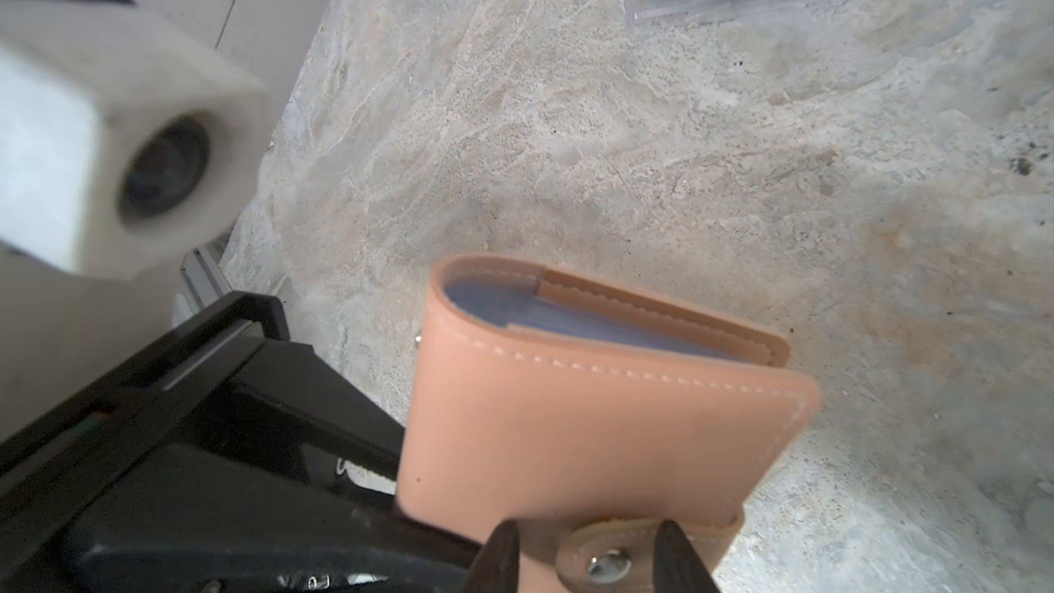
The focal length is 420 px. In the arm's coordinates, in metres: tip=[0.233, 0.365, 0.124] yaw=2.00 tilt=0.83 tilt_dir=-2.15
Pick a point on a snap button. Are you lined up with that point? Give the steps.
Snap button: pixel (607, 565)
Going straight down, the gripper lands at: (573, 548)
Error right in the picture ≈ 0.006 m
Error up in the picture ≈ -0.003 m
Picture right, in the arm's axes = (cos(yaw), sin(yaw)) = (cos(2.00), sin(2.00)) = (-0.416, 0.909)
Picture up, in the arm's axes = (-sin(yaw), cos(yaw)) = (-0.909, -0.416)
Move = error right × picture right + error up × picture up = 0.006 × (-0.416, 0.909) + (-0.003) × (-0.909, -0.416) = (0.000, 0.007) m
New position = tip + move = (0.233, 0.365) + (0.000, 0.007) = (0.233, 0.372) m
Distance to move = √(0.000² + 0.007²) = 0.007 m
Lined up (within 0.02 m)? 0.007 < 0.02, so yes
